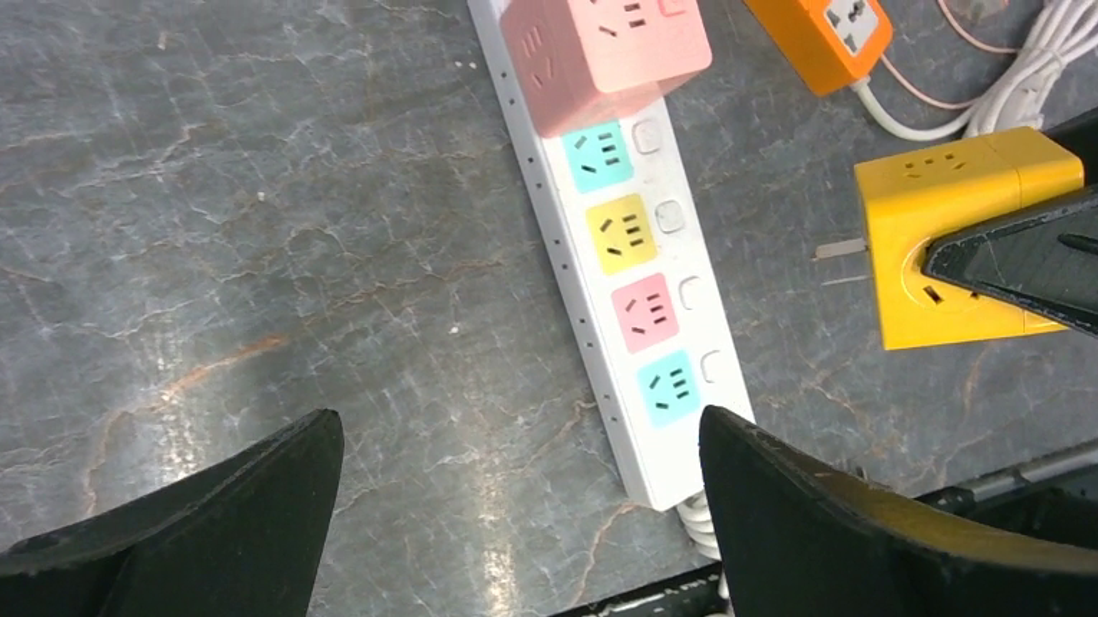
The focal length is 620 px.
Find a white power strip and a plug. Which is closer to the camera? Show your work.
White power strip: at (607, 185), depth ~ 30.6 cm
Plug: at (831, 35), depth ~ 36.3 cm
Comparison: 30.6 < 36.3
Closer: white power strip
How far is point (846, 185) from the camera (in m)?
0.409
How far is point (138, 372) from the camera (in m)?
0.258
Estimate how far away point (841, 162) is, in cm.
40.7
